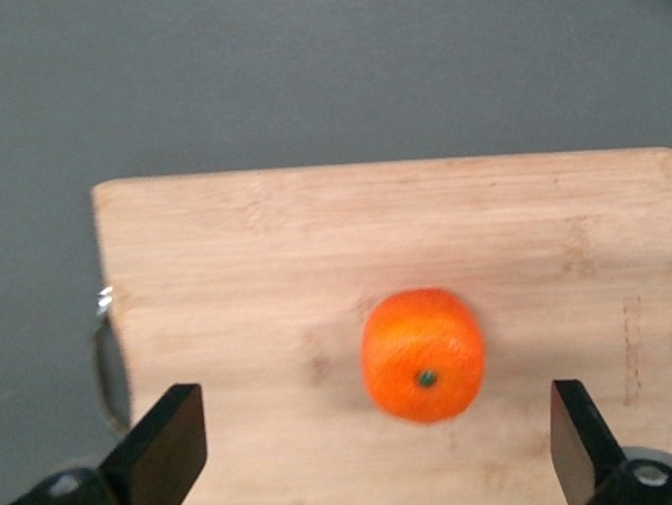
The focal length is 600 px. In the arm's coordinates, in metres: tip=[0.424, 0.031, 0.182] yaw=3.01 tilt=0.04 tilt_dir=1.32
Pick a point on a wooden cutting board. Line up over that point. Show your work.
Wooden cutting board: pixel (247, 277)
Where the gripper would land: (401, 264)
Gap right in the picture ~ -0.089 m
Gap up in the picture ~ -0.006 m
Picture right, in the arm's axes = (cos(yaw), sin(yaw)) = (cos(3.01), sin(3.01)) = (-0.991, 0.131)
Picture up, in the arm's axes = (-sin(yaw), cos(yaw)) = (-0.131, -0.991)
Move = gap right * picture right + gap up * picture up = -0.089 * (-0.991, 0.131) + (-0.006) * (-0.131, -0.991) = (0.089, -0.006) m
New position = tip + move = (0.424, 0.031) + (0.089, -0.006) = (0.513, 0.025) m
Distance to move = sqrt(0.089**2 + (-0.006)**2) = 0.089 m
Already lined up (within 0.02 m)? 0.089 >= 0.02, so no
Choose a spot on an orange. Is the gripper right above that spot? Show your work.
Orange: pixel (421, 343)
Where the gripper would land: (401, 264)
Gap right in the picture ~ 0.011 m
Gap up in the picture ~ -0.027 m
Picture right, in the arm's axes = (cos(yaw), sin(yaw)) = (cos(3.01), sin(3.01)) = (-0.991, 0.131)
Picture up, in the arm's axes = (-sin(yaw), cos(yaw)) = (-0.131, -0.991)
Move = gap right * picture right + gap up * picture up = 0.011 * (-0.991, 0.131) + (-0.027) * (-0.131, -0.991) = (-0.007, 0.028) m
New position = tip + move = (0.424, 0.031) + (-0.007, 0.028) = (0.417, 0.059) m
Distance to move = sqrt((-0.007)**2 + 0.028**2) = 0.029 m
Lined up (within 0.02 m)? 0.029 >= 0.02, so no
